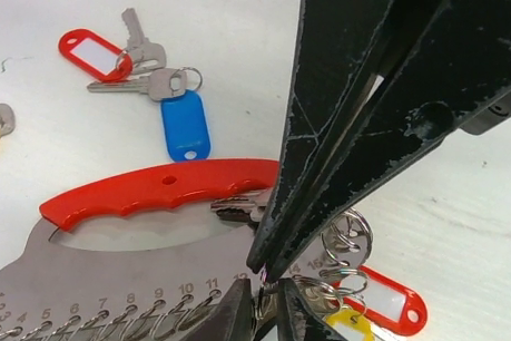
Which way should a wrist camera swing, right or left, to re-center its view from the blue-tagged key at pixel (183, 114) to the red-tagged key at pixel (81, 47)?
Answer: left
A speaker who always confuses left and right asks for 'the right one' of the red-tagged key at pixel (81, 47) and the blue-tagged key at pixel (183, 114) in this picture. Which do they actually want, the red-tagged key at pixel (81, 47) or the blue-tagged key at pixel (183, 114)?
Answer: the red-tagged key
